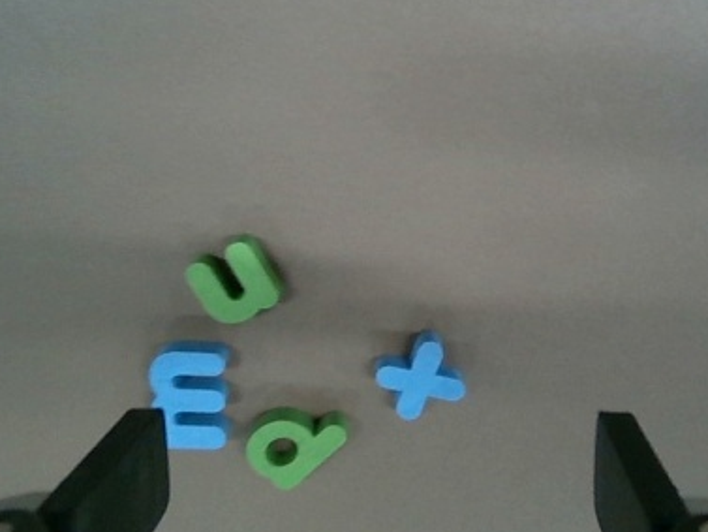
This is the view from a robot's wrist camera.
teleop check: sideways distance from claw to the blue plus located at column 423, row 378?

right 0.009 m

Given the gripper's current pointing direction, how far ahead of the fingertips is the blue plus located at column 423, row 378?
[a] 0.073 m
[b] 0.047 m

[a]

